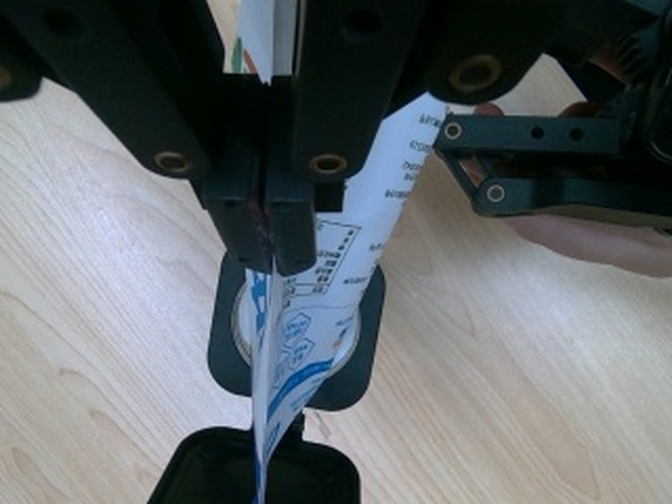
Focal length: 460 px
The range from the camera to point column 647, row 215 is 11.6cm.
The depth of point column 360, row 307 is 20.0cm.
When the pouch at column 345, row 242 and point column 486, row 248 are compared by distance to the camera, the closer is the pouch at column 345, row 242.
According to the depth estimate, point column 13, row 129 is 27.9cm from the camera.
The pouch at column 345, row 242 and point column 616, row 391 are 23.4cm apart.
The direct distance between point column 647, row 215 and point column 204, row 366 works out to 24.5cm.
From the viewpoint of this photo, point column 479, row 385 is 28.4cm away.
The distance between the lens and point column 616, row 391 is 28.5cm.
